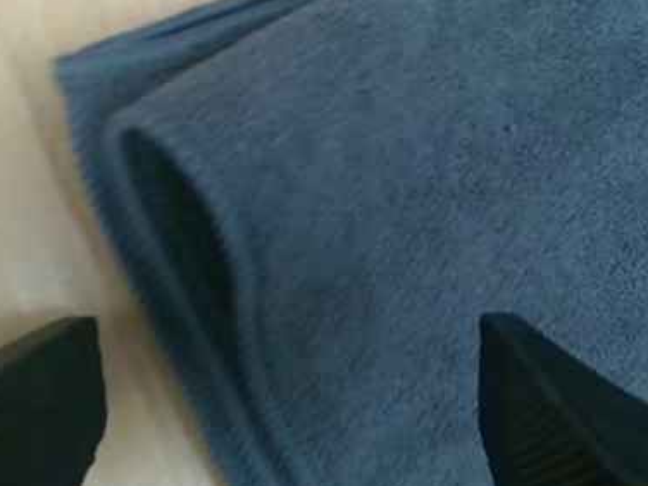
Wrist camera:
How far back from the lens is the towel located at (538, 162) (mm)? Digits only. 168
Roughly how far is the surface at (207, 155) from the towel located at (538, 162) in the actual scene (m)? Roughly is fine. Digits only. 0.09
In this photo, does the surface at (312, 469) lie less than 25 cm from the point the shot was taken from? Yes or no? yes
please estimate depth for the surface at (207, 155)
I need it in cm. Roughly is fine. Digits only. 13
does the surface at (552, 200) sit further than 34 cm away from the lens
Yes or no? no
